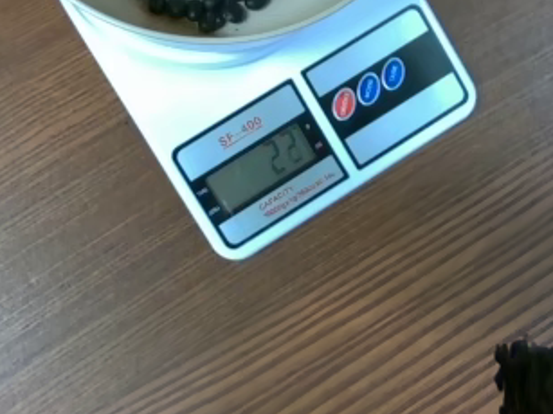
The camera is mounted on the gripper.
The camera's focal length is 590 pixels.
**Question:** Estimate the camera's range to point (x=384, y=159). Report lengths in m. Digits only.
**Answer:** 0.289

**Question:** how far apart point (x=227, y=188) and point (x=384, y=159)
Report lengths in m. Digits only.
**Answer:** 0.078

**Question:** Find the distance between point (x=227, y=188) and the camera. Report lengths in m. Digits only.
**Answer:** 0.277

**Question:** Please report the distance between the lens and point (x=326, y=197). Report lengths in m. Digits only.
**Answer:** 0.286

**Question:** What is the depth value of point (x=184, y=204) (m)? Digits only.
**Answer:** 0.293

**Question:** Distance from camera to point (x=490, y=395): does it exceed 0.1 m? (yes/no)
**Answer:** yes

**Question:** What's the depth of point (x=148, y=245) in this frame (m)? Digits only.
**Answer:** 0.291

**Question:** Point (x=276, y=9) is less than 0.35 m from camera, true? (yes/no)
**Answer:** yes

